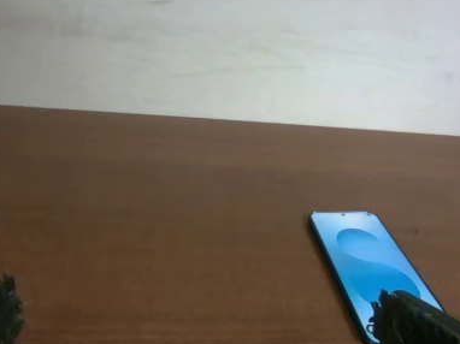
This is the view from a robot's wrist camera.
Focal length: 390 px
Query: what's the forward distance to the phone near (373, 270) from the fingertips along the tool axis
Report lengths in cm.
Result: 20.0 cm.
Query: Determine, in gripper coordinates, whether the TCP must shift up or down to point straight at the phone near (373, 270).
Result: Down.
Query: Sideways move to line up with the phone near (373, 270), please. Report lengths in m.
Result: 0.150 m to the right.
